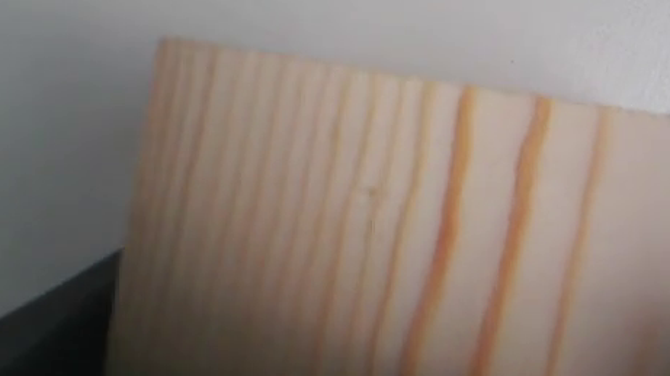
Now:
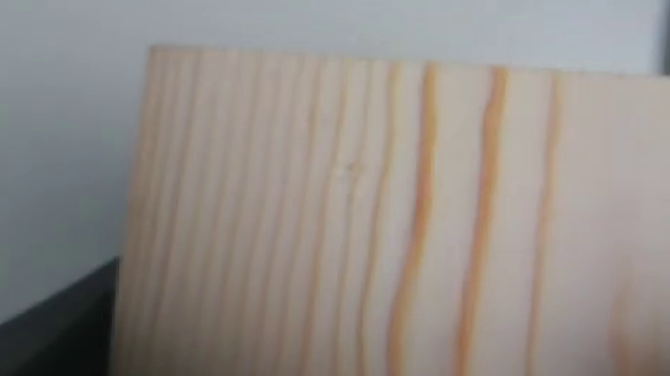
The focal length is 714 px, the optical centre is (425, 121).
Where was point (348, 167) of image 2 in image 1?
moved
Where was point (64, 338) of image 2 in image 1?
on the gripper
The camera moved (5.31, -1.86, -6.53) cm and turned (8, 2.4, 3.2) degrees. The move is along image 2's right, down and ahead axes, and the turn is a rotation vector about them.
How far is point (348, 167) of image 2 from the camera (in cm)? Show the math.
Match in image 1: it moved, so can't triangulate
Estimated depth ≈ 8.7 cm
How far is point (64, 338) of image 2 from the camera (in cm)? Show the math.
Match in image 1: it moves with the camera, so can't triangulate
Estimated depth ≈ 9.2 cm
